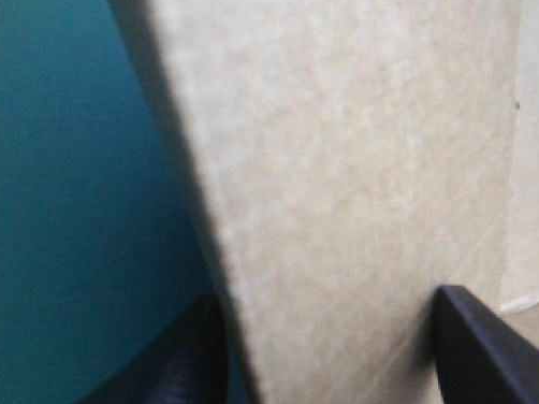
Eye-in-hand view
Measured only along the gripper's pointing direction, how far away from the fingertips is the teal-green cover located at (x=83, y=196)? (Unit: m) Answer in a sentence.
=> The approach depth from the fingertips to the teal-green cover located at (x=83, y=196) is about 0.102 m.
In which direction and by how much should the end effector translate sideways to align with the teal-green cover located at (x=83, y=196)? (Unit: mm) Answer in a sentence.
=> The lateral move that lines the hand up with the teal-green cover located at (x=83, y=196) is 99 mm left.
